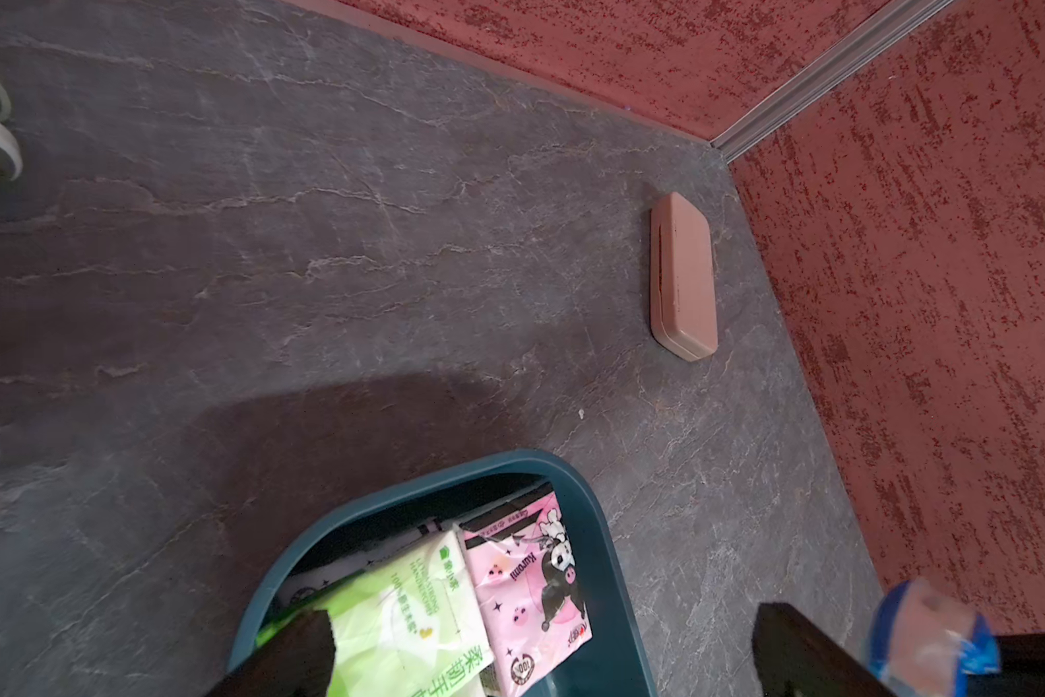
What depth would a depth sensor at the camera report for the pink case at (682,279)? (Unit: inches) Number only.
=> 16.8
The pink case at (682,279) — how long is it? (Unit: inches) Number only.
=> 6.6
